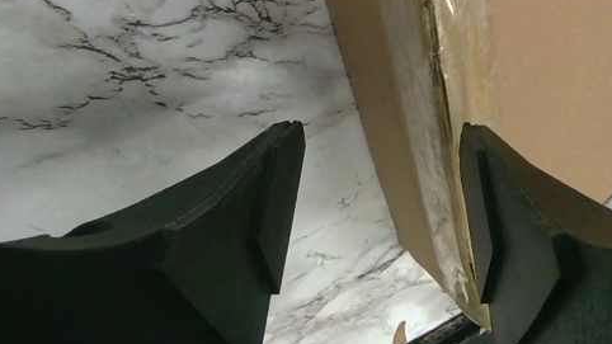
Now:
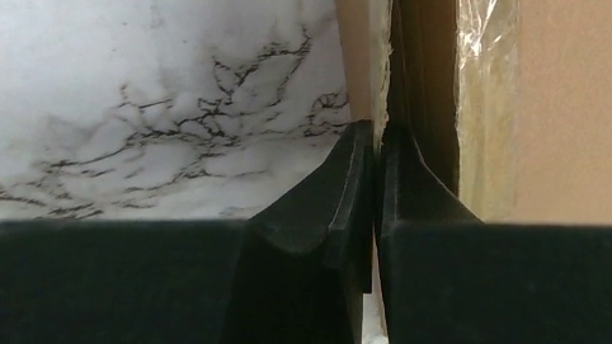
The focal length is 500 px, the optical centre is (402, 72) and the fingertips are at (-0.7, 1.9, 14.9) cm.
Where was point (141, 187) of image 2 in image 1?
[199, 58]
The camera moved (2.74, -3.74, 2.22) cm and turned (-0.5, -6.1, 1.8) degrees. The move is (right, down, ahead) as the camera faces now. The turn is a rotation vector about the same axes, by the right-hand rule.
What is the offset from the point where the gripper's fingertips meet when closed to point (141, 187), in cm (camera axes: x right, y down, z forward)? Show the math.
Same point in image 1: (199, 58)
Lens distortion: small
Without the rotation = (199, 58) rotated by (0.5, 6.1, -1.8) degrees = (258, 60)
Disparity in y = 60 − 187 = -127 px
Pixels from centre = 60 − 72 = -12 px
Depth = (focal length × move down − pixels from centre × move ahead) / disparity = (500 × (-3.74) − (-12) × 2.22) / (-127) = (-1870 − (-26.64)) / (-127) = -1843.36 / (-127) = 14.5 cm
Right of the camera = (x − centre x) × depth / focal length = (141 − 402) × 14.5 / 500 = -7.6 cm
Down from the camera = (y − centre y) × depth / focal length = (187 − 72) × 14.5 / 500 = 3.3 cm
Offset = (right, down, depth) − fingertips = (-7.6, 3.3, 14.5) − (-0.7, 1.9, 14.9) = (-6.9, 1.4, -0.4) cm
Between the fingers? no
